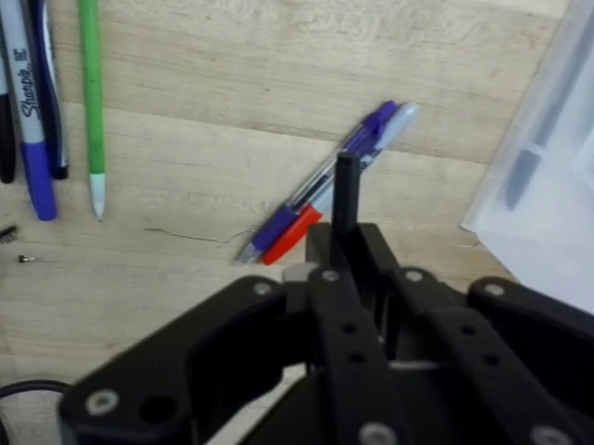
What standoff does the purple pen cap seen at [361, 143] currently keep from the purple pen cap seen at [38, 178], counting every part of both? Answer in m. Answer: 0.17 m
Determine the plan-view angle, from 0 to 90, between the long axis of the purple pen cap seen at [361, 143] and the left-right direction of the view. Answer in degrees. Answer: 51 deg
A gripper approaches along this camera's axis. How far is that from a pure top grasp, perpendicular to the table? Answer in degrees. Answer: 31 deg
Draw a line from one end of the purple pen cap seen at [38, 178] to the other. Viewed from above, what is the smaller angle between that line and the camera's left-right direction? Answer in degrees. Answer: 85 deg
